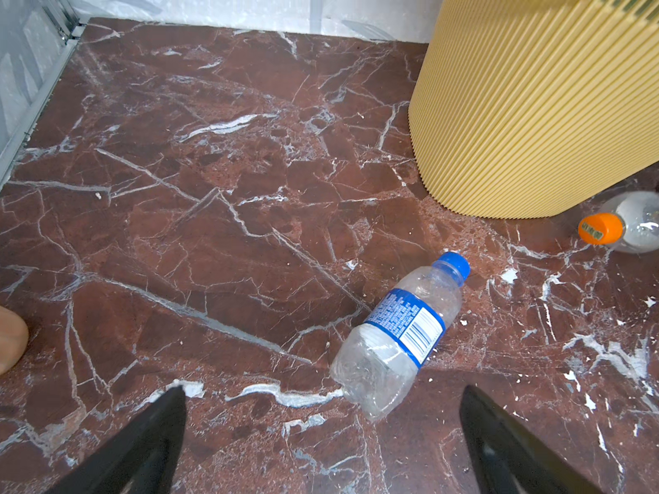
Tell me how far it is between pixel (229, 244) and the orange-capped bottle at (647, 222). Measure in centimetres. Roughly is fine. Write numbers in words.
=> Forty-three centimetres
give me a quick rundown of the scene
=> A clear plastic bottle with a blue cap and blue label lies on a reddish-brown marble-look surface with white veins. A ribbed yellow object stands at the upper right, with another clear bottle with an orange cap partly in view beside it. Two dark gripper fingers show at the bottom, and part of a rounded tan object is at the left edge.
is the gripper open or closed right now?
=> Open, fingers wide apart
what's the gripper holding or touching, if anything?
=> Nothing
